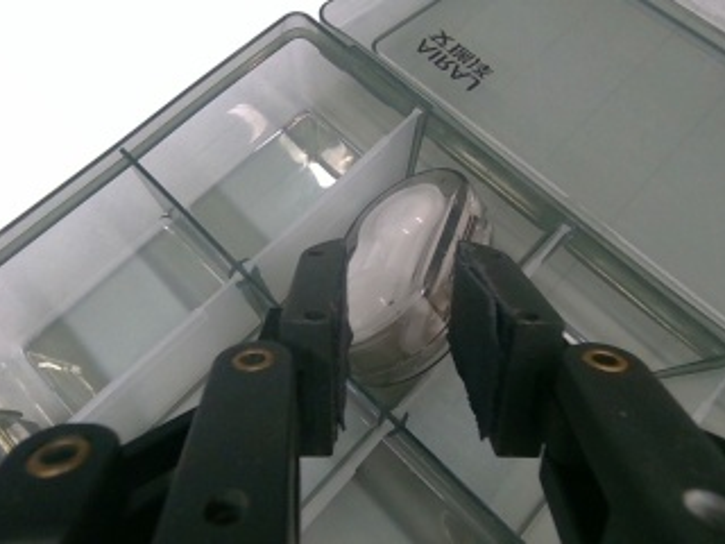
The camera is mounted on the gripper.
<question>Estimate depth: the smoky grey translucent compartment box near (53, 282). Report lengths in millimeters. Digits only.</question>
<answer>141</answer>
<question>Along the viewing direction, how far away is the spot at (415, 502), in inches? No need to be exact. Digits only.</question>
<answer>5</answer>
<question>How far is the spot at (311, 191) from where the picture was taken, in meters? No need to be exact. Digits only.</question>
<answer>0.17</answer>
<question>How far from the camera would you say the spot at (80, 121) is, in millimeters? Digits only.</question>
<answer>175</answer>
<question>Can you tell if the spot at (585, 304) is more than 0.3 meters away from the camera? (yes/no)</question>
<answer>no</answer>
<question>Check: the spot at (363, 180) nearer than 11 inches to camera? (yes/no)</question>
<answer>yes</answer>
